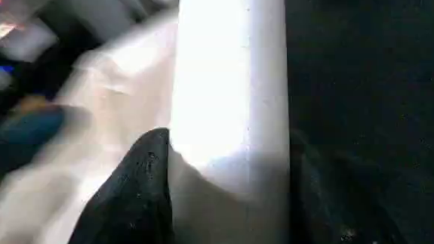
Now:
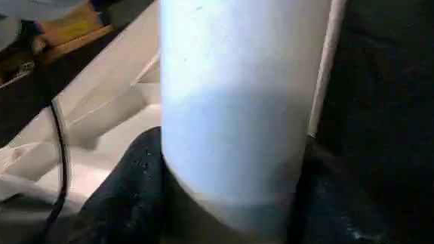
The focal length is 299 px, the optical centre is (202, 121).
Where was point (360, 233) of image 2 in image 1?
on the gripper
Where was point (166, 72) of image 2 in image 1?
moved
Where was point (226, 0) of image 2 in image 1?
out of view
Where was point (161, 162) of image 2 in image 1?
on the gripper
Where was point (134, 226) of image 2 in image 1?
on the gripper
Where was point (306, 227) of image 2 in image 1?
on the gripper
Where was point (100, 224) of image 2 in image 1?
on the gripper
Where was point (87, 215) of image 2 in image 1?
on the gripper
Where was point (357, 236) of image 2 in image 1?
on the gripper
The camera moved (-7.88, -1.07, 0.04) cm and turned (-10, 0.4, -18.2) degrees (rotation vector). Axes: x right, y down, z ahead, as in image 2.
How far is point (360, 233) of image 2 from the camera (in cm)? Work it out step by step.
Same point in image 1: it moves with the camera, so can't triangulate
Depth ≈ 6.2 cm
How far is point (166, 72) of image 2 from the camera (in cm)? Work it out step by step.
Same point in image 1: it moved, so can't triangulate
Depth ≈ 7.8 cm
